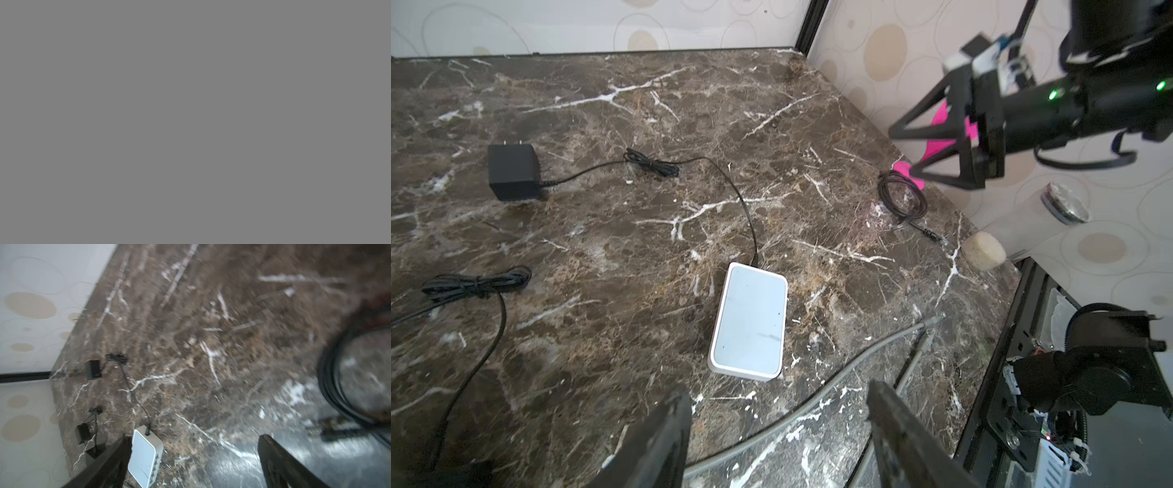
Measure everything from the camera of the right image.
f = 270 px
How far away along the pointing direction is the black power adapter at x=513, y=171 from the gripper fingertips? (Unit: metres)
0.210 metres
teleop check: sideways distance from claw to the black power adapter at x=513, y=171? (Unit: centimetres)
left 25.5 centimetres
